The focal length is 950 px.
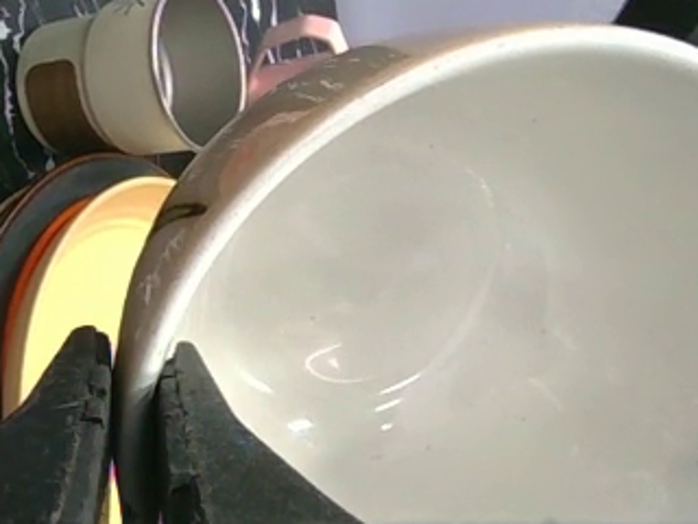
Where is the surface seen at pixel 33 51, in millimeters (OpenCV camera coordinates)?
(-143, -96, 411)

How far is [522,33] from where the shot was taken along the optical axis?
12.4 cm

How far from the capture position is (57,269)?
372 mm

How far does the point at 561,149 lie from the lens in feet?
0.516

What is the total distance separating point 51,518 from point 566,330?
0.123 meters

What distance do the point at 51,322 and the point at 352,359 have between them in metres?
0.231

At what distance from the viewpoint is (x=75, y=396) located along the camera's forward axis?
4.19 inches

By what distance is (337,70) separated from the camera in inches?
5.12

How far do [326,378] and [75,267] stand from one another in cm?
23.8

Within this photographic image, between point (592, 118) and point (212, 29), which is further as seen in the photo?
point (212, 29)

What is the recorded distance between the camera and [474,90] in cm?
14.7

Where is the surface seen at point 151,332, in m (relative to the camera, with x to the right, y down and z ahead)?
(-0.025, 0.009, 0.118)

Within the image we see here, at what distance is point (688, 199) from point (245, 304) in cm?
7.2

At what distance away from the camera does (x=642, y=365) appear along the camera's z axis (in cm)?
17.7

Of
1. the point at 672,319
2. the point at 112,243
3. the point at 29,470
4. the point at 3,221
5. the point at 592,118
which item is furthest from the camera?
the point at 112,243

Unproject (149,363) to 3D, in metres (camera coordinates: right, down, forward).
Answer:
(-0.025, 0.013, 0.118)

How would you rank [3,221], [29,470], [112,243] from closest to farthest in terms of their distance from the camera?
[29,470], [3,221], [112,243]

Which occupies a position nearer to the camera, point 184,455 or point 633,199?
point 184,455

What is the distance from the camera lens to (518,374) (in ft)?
0.593

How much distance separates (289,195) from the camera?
0.157 meters

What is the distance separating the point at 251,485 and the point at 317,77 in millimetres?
65

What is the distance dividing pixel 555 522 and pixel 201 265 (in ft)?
0.302

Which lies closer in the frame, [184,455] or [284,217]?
[184,455]
